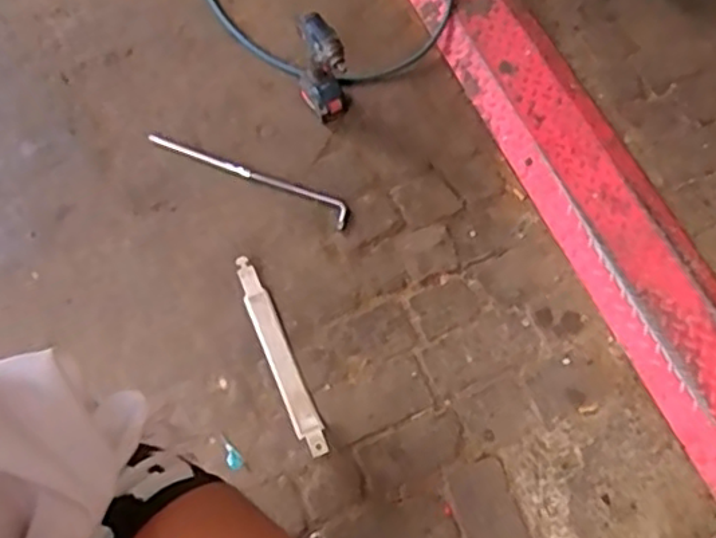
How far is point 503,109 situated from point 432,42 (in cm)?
25.7

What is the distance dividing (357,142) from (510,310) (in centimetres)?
51.8

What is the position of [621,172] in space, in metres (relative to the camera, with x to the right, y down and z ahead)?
(0.594, -0.217, 1.678)

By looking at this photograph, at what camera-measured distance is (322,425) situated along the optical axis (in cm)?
144.1

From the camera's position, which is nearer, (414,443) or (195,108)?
(414,443)

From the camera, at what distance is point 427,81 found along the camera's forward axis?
1.818 metres

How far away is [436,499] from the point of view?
1474 mm

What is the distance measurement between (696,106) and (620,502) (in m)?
0.974

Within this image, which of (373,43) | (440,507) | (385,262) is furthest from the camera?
(373,43)

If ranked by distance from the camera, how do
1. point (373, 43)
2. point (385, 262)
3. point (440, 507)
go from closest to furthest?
point (440, 507) < point (385, 262) < point (373, 43)

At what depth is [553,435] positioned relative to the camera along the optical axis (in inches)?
58.96

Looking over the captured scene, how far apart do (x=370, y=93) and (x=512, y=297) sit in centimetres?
59.0

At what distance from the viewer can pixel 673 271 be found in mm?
1572

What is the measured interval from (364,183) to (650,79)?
0.767 meters

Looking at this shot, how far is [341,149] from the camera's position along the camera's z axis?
1.739m

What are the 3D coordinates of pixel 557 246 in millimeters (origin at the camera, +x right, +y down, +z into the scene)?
(436, -50, 1642)

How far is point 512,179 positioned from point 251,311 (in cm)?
65.3

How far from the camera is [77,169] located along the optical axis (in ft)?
5.677

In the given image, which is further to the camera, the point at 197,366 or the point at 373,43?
the point at 373,43

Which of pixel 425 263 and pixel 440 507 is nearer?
pixel 440 507

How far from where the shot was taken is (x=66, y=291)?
168.2cm

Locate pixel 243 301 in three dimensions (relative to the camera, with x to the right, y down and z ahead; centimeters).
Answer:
(-23.7, 6.6, 159.6)

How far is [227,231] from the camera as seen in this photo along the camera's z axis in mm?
1653
